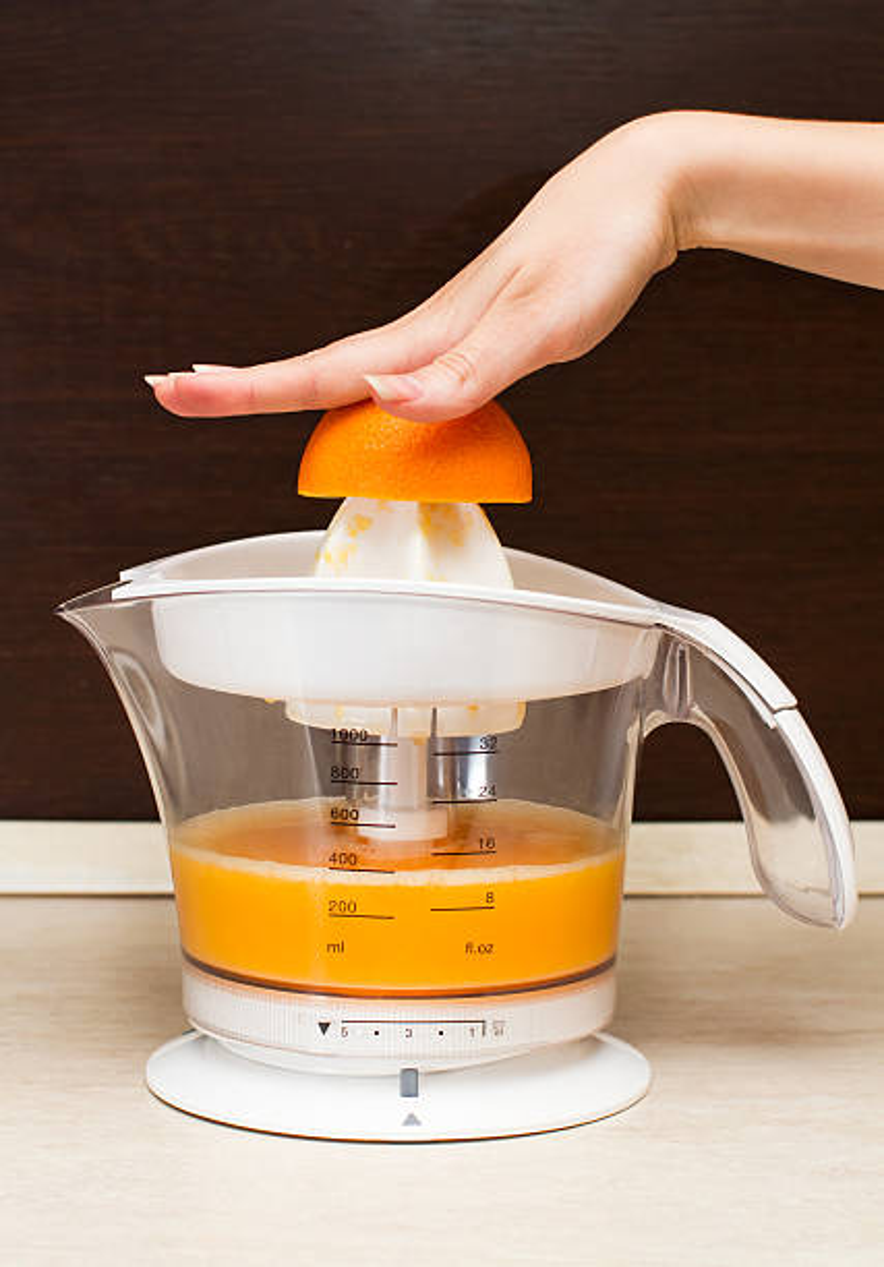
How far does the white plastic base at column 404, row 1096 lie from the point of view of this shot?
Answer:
79.3 cm
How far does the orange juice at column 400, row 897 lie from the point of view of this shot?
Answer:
78.5 cm
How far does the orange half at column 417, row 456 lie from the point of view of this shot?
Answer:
80.5 cm
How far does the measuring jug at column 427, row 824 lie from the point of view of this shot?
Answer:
80.7 cm
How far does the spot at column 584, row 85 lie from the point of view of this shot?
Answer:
110.2 cm
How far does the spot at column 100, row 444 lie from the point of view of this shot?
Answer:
112.1 cm
